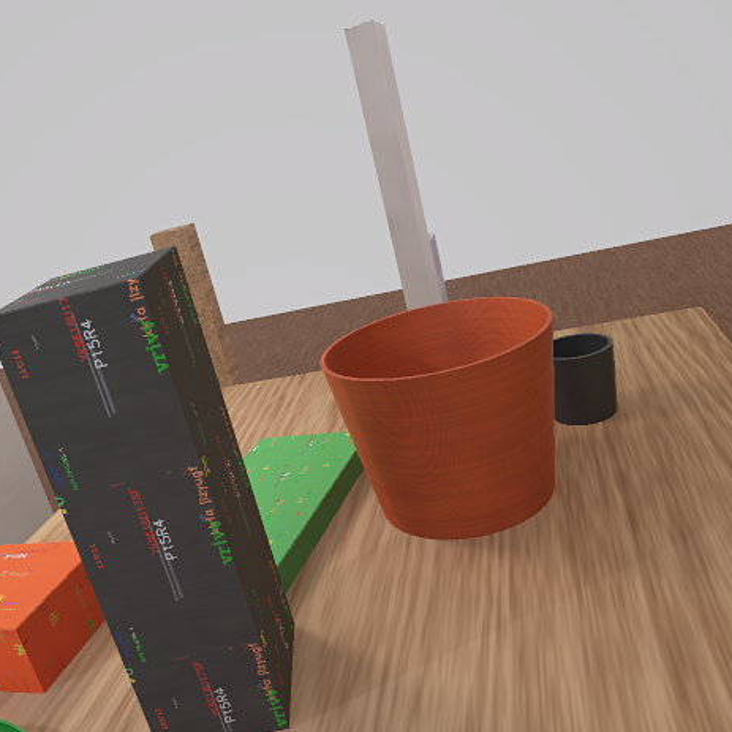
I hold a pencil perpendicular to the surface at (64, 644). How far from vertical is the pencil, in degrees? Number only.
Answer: 90
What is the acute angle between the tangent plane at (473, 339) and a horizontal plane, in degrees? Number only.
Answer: 82
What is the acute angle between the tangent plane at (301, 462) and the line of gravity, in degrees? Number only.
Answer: 90
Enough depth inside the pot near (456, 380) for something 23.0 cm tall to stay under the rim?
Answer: No
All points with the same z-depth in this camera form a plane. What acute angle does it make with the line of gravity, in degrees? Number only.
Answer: 18
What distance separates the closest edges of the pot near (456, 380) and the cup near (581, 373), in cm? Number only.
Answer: 4.6
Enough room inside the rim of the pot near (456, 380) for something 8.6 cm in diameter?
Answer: Yes
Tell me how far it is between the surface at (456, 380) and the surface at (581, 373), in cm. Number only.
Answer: 19.2
